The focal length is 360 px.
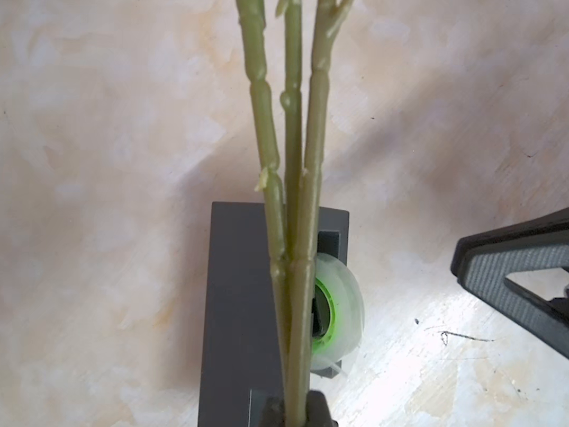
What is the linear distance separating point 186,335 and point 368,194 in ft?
0.439

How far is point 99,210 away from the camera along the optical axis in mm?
203

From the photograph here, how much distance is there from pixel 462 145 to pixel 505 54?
63 millimetres

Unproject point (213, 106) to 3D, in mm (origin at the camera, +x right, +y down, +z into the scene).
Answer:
(-42, -59, 211)

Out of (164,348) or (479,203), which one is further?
(479,203)

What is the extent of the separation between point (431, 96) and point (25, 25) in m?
0.241

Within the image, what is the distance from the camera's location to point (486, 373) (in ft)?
0.731

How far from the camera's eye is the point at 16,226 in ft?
0.651

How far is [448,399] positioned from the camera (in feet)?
0.722

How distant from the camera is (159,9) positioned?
0.209m

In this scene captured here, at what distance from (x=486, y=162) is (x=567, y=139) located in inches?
2.33

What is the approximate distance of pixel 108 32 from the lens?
8.12 inches

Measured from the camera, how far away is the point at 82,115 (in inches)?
8.01

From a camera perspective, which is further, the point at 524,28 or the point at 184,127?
the point at 524,28

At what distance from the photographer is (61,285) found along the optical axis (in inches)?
7.86

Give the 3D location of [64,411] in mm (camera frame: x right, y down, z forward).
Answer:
(-123, 104, 198)
